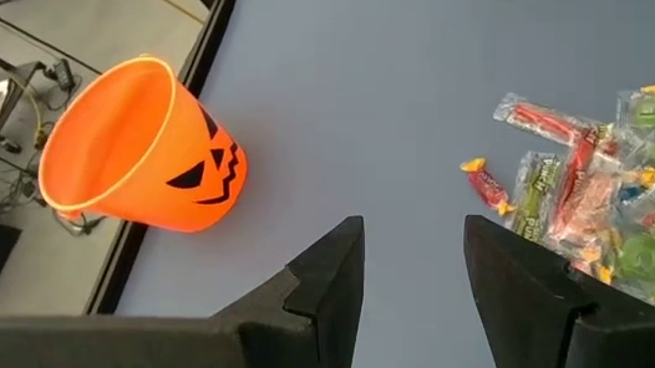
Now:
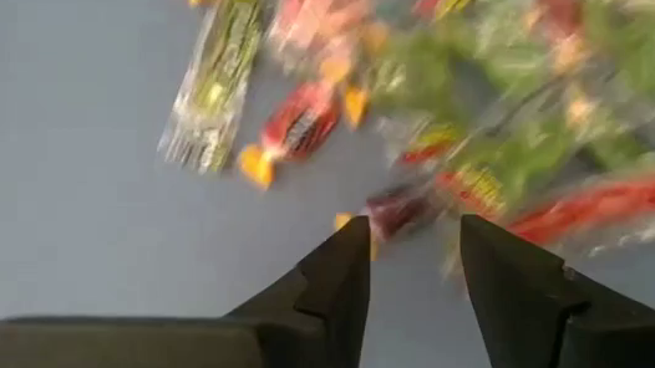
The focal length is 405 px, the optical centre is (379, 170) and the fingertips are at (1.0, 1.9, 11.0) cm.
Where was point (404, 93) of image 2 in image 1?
[639, 271]
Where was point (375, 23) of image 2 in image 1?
[615, 230]
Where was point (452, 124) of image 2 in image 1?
out of view
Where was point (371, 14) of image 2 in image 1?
[612, 225]
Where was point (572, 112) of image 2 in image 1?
out of view
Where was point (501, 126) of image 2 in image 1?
out of view
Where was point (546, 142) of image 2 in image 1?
out of view
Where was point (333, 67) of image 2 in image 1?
[589, 254]
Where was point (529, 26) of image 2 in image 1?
out of view
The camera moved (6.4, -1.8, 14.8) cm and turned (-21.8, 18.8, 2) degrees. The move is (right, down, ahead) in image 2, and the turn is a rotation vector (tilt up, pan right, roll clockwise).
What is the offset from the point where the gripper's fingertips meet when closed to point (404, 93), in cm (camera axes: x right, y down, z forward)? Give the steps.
Same point in image 1: (639, 271)
Lens distortion: too large to triangulate
Depth by eye ≈ 14.7 cm
Right of the camera = (x − centre x) × depth ÷ focal length = (404 − 379) × 14.7 ÷ 405 = 0.9 cm
Down from the camera = (y − centre y) × depth ÷ focal length = (93 − 170) × 14.7 ÷ 405 = -2.8 cm
Offset = (right, down, depth) − fingertips = (0.9, -2.8, 14.7) − (1.0, 1.9, 11.0) = (-0.1, -4.7, 3.7) cm
Would the fingertips close on that exact spot? no
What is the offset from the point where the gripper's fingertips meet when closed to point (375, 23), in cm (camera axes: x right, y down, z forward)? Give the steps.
Same point in image 1: (615, 230)
Lens distortion: small
With the camera's turn undone = (615, 230) rotated by (21.8, -18.8, -2) degrees = (462, 69)
Parallax in x = 462 − 375 = 87 px
Pixels from centre = 462 − 379 = 83 px
Depth = (focal length × move right − pixels from centre × move ahead) ÷ parallax = (405 × 6.4 − 83 × 14.8) ÷ 87 = (2592 − 1228.4) ÷ 87 = 1363.6 ÷ 87 = 15.7 cm
Right of the camera = (x − centre x) × depth ÷ focal length = (375 − 379) × 15.7 ÷ 405 = -0.2 cm
Down from the camera = (y − centre y) × depth ÷ focal length = (23 − 170) × 15.7 ÷ 405 = -5.7 cm
Offset = (right, down, depth) − fingertips = (-0.2, -5.7, 15.7) − (1.0, 1.9, 11.0) = (-1.2, -7.6, 4.7) cm
Would the fingertips close on that exact spot? no
